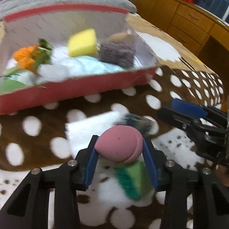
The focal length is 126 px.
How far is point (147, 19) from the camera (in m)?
1.489
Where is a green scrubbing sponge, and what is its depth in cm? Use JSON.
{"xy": [135, 180], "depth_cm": 10.9}
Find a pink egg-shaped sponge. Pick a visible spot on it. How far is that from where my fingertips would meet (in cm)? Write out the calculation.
Where the fingertips would meet: at (119, 139), depth: about 13.1 cm
Pink egg-shaped sponge: at (119, 144), depth: about 10.0 cm
Forward = object depth - fingertip depth = 10.0 - 13.1 = -3.1 cm
Right of the fingertips: about 0.0 cm
Down from the fingertips: about -0.4 cm
Distance = sqrt(forward^2 + right^2 + down^2) = sqrt((-3.1)^2 + 0.0^2 + (-0.4)^2) = 3.1 cm
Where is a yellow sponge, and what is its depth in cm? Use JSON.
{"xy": [83, 42], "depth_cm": 20.6}
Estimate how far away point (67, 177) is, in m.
0.061
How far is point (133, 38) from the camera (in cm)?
24.8
